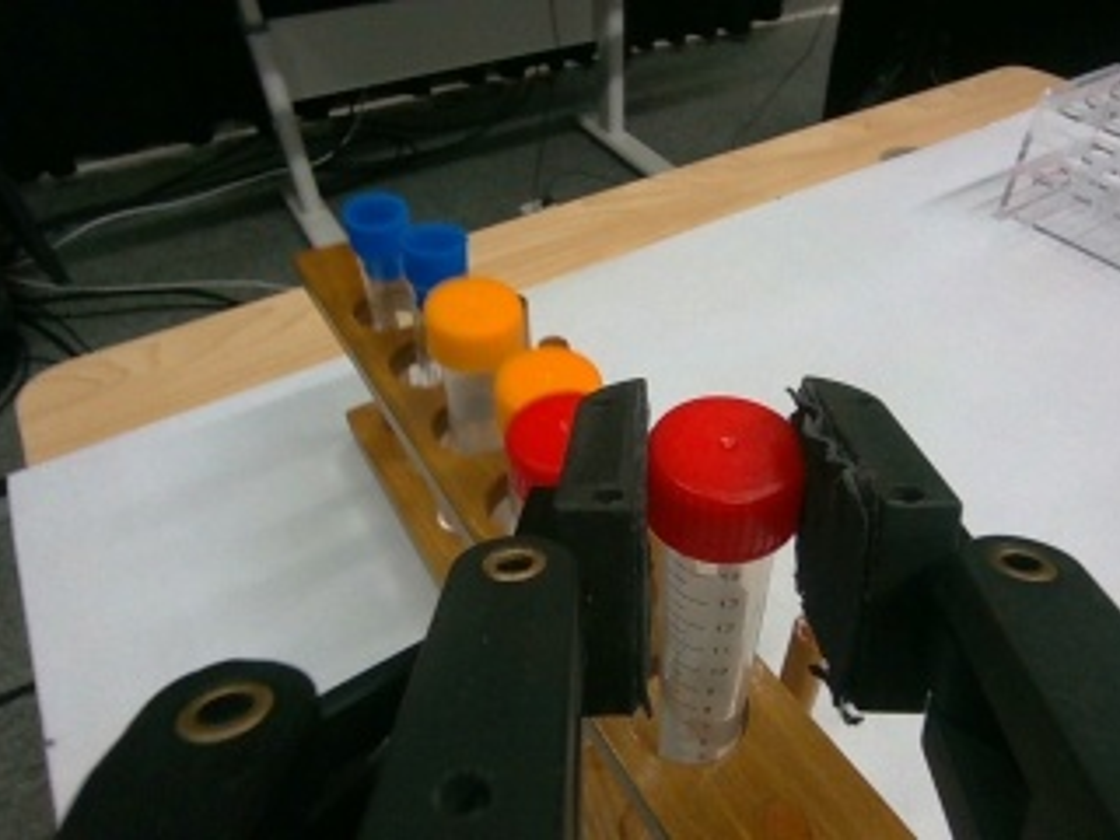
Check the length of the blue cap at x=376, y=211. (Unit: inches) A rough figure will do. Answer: Around 1 inch, longest side.
